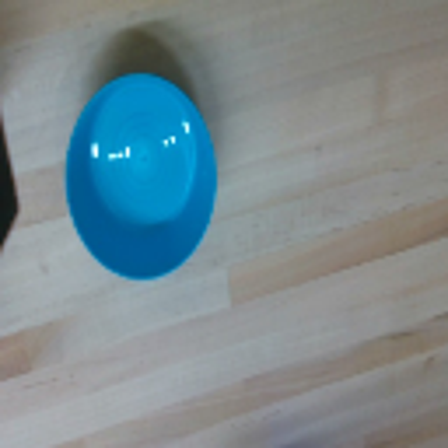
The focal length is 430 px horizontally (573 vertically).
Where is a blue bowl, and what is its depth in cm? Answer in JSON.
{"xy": [141, 176], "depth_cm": 37.7}
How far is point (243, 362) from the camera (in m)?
0.463
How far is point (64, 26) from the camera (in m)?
0.333
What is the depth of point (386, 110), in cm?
40.1
